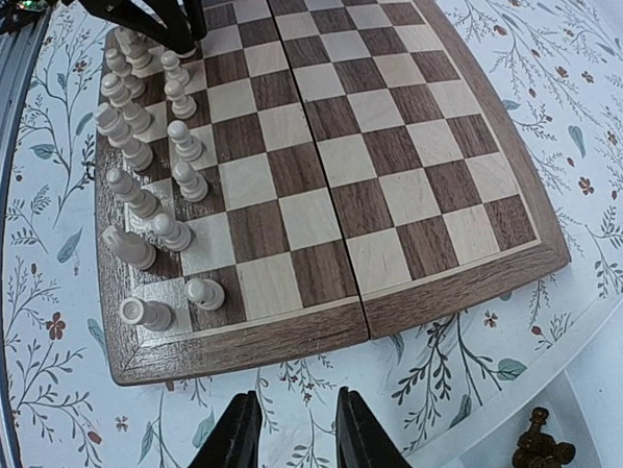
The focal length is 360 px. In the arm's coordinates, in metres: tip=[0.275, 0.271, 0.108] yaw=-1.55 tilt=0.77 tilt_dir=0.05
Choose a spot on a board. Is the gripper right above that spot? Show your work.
Board: pixel (404, 91)
Spot straight below the gripper: (301, 375)
Gap right in the picture ≈ 0.076 m
Gap up in the picture ≈ 0.171 m
Picture right, in the arm's axes = (cos(yaw), sin(yaw)) = (cos(-1.55), sin(-1.55)) = (0.021, -1.000)
Picture up, in the arm's axes = (-sin(yaw), cos(yaw)) = (1.000, 0.021)
Move = gap right · picture right + gap up · picture up = 0.076 · (0.021, -1.000) + 0.171 · (1.000, 0.021) = (0.173, -0.072) m
Target = tip + move = (0.275, 0.271) + (0.173, -0.072) = (0.448, 0.199) m
Distance to move = √(0.173² + (-0.072)²) = 0.187 m
Lined up (within 0.02 m)? 0.187 ≥ 0.02, so no
